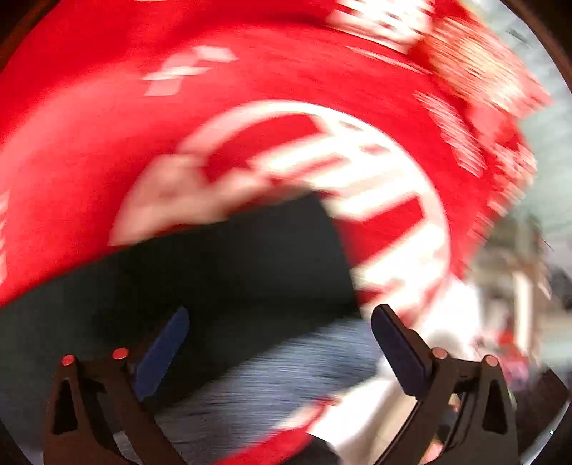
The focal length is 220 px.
Prompt: Compute the depth of pixel (400,311) in camera coordinates.
(a) 11 inches (b) 7 inches (c) 5 inches
Response: (b) 7 inches

Prompt: Is pixel (296,143) less than 4 inches from the camera?
(a) Yes (b) No
Response: (b) No

Prompt: Measure pixel (296,143) to pixel (203,65), straight line.
(a) 7 inches (b) 23 inches (c) 16 inches (d) 11 inches
Response: (a) 7 inches

Prompt: Need to know if pixel (172,162) is further from the camera than pixel (448,236).
(a) No (b) Yes
Response: (a) No

Prompt: Could you estimate how far pixel (172,161) is from the camera?
(a) 10 inches (b) 7 inches
Response: (b) 7 inches

Prompt: the depth at pixel (278,165)?
(a) 4 inches (b) 7 inches
Response: (b) 7 inches

Prompt: From the camera, how far is pixel (203,65)?
(a) 12 inches (b) 18 inches (c) 5 inches (d) 8 inches
Response: (d) 8 inches

